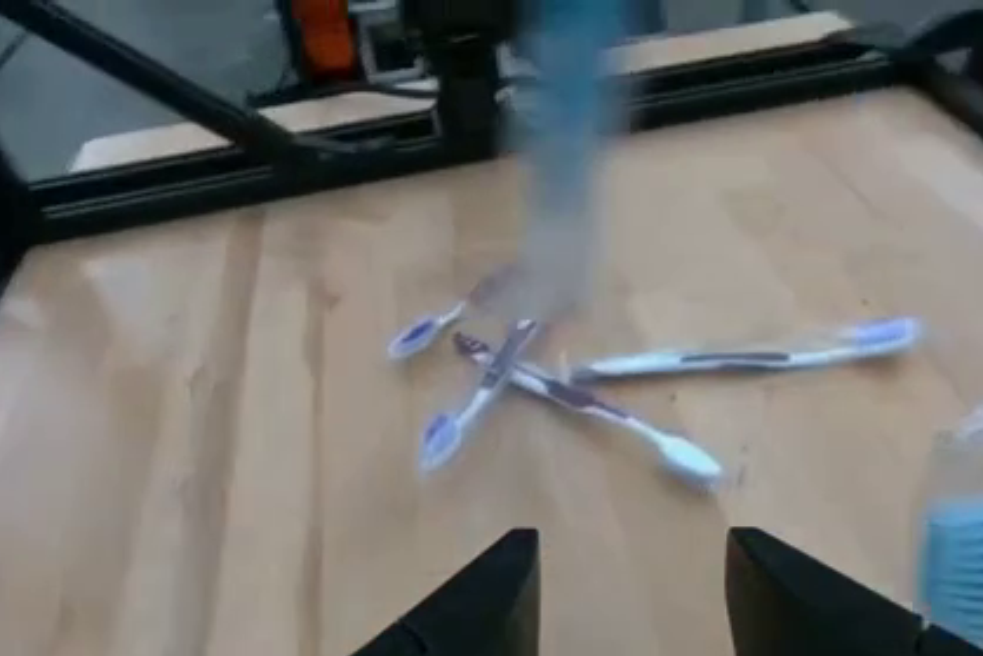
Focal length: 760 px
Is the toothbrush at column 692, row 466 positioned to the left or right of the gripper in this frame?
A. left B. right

B. right

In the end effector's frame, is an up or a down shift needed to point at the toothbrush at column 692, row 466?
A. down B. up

A. down

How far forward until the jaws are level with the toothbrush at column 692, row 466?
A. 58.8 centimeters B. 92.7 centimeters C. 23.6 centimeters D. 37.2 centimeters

C. 23.6 centimeters

